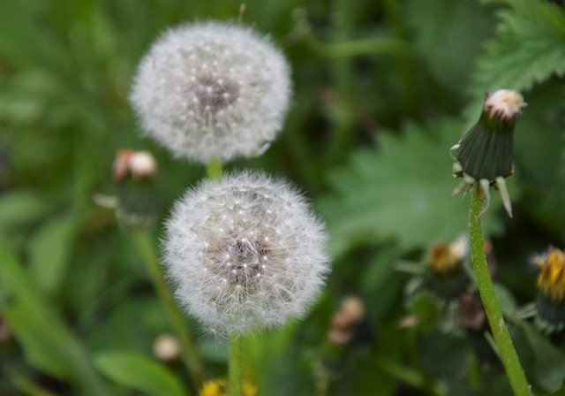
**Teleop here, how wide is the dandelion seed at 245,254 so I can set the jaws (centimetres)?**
About 4.4 centimetres.

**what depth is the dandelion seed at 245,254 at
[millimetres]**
338 millimetres, roughly.

